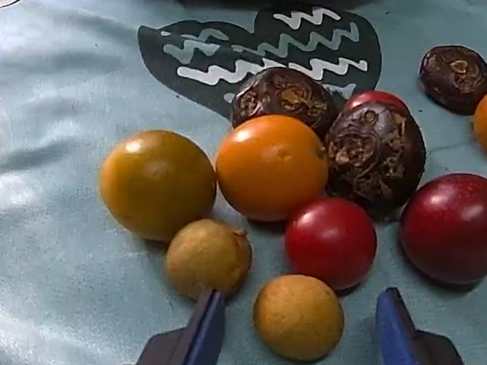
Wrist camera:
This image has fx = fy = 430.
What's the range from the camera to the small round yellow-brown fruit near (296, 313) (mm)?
117
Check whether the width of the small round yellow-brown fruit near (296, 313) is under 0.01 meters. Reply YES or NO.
NO.
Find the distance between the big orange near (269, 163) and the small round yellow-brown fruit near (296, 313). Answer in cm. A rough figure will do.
5
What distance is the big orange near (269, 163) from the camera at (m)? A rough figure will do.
0.14
